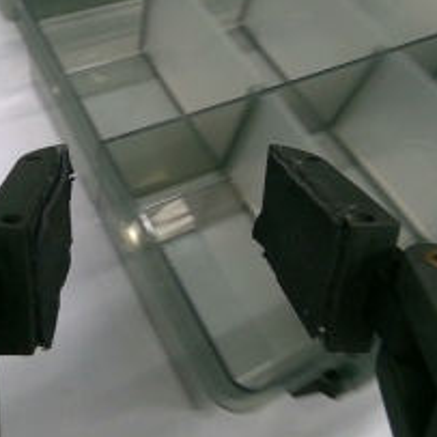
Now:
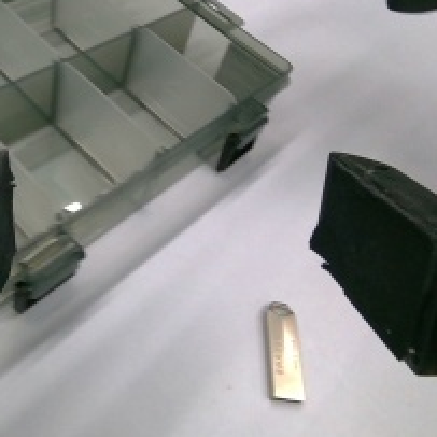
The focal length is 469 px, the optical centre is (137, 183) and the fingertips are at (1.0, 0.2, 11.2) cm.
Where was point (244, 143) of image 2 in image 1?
out of view
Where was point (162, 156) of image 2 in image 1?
out of view
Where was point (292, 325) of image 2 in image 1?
out of view
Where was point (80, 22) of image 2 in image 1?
out of view
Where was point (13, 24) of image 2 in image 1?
out of view
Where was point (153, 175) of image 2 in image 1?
out of view
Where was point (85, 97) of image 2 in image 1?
[408, 103]
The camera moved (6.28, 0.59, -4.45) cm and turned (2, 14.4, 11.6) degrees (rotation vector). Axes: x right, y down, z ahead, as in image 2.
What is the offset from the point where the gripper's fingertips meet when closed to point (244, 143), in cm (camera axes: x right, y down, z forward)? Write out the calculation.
Match in image 1: out of view, so can't triangulate
Depth ~ 22.2 cm
Right of the camera = (x - centre x) * depth / focal length = (244 - 137) * 22.2 / 469 = 5.1 cm
Down from the camera = (y - centre y) * depth / focal length = (143 - 183) * 22.2 / 469 = -1.9 cm
From the fingertips = (right, down, depth) - fingertips = (5.1, -1.9, 22.2) - (1.0, 0.2, 11.2) = (4.1, -2.1, 11.0) cm
Between the fingers? no
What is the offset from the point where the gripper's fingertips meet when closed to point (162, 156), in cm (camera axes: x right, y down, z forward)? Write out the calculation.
Match in image 1: out of view, so can't triangulate
Depth ~ 18.0 cm
Right of the camera = (x - centre x) * depth / focal length = (162 - 137) * 18.0 / 469 = 1.0 cm
Down from the camera = (y - centre y) * depth / focal length = (156 - 183) * 18.0 / 469 = -1.0 cm
From the fingertips = (right, down, depth) - fingertips = (1.0, -1.0, 18.0) - (1.0, 0.2, 11.2) = (0.0, -1.2, 6.8) cm
Between the fingers? no
